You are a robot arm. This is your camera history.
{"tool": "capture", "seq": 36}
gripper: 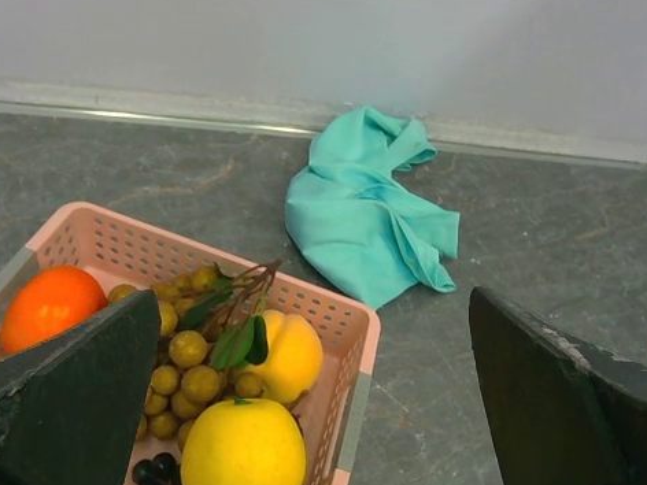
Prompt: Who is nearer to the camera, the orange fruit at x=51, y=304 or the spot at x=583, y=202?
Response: Of the orange fruit at x=51, y=304 and the spot at x=583, y=202, the camera is closer to the orange fruit at x=51, y=304.

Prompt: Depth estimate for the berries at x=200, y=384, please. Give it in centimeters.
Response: In this image, the depth of the berries at x=200, y=384 is roughly 38.5 centimetres.

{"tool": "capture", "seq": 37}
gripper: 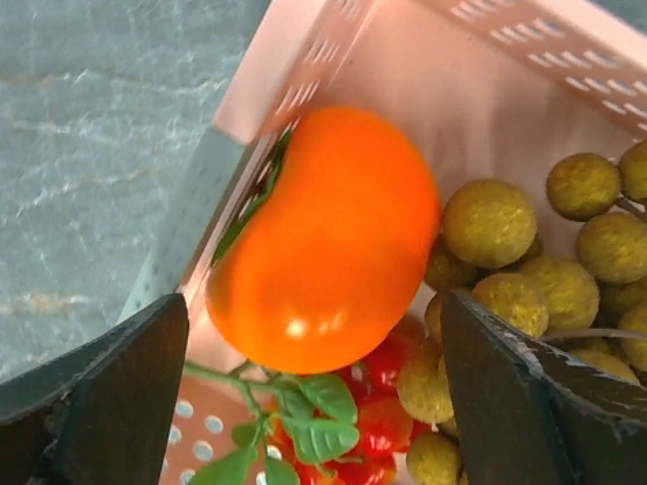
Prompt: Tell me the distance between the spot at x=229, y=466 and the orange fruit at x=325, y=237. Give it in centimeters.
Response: From the spot at x=229, y=466 to the orange fruit at x=325, y=237 it is 10.4 centimetres.

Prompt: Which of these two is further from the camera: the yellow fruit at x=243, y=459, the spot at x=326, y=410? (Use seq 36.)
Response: Of the yellow fruit at x=243, y=459 and the spot at x=326, y=410, the camera is farther from the spot at x=326, y=410.

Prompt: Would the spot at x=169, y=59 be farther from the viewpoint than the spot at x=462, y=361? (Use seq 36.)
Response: Yes.

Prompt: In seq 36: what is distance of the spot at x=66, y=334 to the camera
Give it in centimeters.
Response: The range from the camera to the spot at x=66, y=334 is 10.9 centimetres.

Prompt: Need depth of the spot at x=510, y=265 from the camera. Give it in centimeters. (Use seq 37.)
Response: The distance from the camera to the spot at x=510, y=265 is 16.7 centimetres.

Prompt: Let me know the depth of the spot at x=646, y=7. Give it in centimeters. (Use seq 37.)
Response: Along the camera's viewing axis, the spot at x=646, y=7 is 18.3 centimetres out.

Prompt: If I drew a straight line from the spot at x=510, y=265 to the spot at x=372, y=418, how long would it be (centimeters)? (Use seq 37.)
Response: The distance of the spot at x=510, y=265 from the spot at x=372, y=418 is about 8.7 centimetres.

